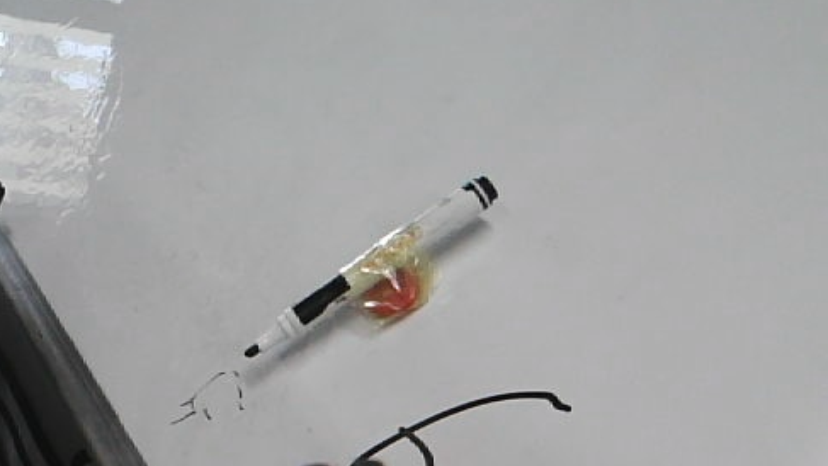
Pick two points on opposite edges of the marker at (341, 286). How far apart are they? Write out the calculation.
Real span ~ 14.6 cm
Edges: (246, 351), (492, 184)
Span in pixels = sqrt((492 - 246)**2 + (351 - 184)**2) = 297 px
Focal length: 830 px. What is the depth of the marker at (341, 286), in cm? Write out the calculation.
Depth = focal length * real span / span in pixels = 830 * 14.6 / 297 = 40.8 cm
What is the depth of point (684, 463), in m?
0.30
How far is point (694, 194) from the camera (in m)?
0.36
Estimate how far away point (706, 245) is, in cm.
34.9
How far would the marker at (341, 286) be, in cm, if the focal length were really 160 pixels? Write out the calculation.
Depth = focal length * real span / span in pixels = 160 * 14.6 / 297 = 7.9 cm
